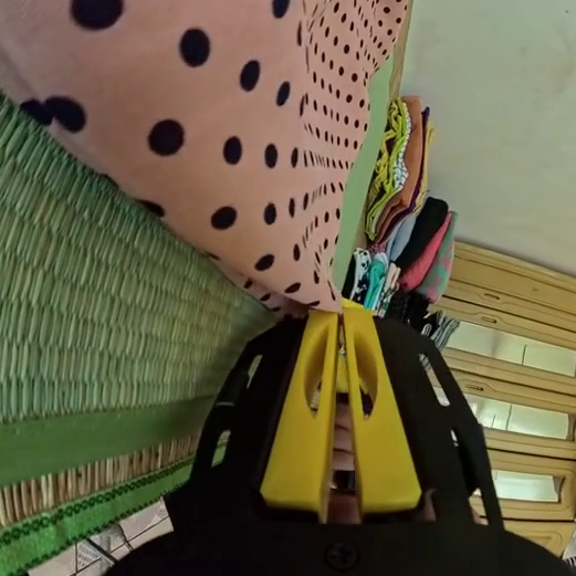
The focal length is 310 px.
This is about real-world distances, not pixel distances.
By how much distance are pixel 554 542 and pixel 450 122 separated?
2.287 meters

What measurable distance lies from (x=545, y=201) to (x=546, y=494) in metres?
1.627

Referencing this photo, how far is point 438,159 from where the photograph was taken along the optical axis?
3.743 feet

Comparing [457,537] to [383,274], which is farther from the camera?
[383,274]

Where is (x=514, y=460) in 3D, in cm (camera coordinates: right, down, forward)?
(120.6, 92.3, 121.3)

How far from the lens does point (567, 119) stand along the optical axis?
675 millimetres

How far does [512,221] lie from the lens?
1.285 meters

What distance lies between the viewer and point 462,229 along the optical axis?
1.520 metres

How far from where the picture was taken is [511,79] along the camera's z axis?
67.5cm

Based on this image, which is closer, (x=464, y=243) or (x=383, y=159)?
(x=383, y=159)

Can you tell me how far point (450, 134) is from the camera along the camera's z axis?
0.994 m

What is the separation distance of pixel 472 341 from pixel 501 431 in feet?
1.750

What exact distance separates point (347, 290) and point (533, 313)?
1.392 m

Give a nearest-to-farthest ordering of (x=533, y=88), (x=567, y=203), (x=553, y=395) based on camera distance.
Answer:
(x=533, y=88) → (x=567, y=203) → (x=553, y=395)

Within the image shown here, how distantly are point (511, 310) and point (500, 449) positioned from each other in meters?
0.780

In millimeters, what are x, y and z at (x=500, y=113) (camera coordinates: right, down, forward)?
(683, -622, 808)

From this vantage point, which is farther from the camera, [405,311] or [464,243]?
[464,243]

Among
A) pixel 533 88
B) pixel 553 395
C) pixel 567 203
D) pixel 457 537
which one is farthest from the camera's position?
pixel 553 395

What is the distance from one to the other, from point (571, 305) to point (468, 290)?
72.3cm

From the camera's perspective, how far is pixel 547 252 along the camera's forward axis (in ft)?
4.473

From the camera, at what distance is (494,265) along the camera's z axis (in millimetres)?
1512

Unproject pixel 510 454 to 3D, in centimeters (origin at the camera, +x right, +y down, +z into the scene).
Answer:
(117.6, 88.8, 122.9)

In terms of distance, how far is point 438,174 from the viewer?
1.216 metres
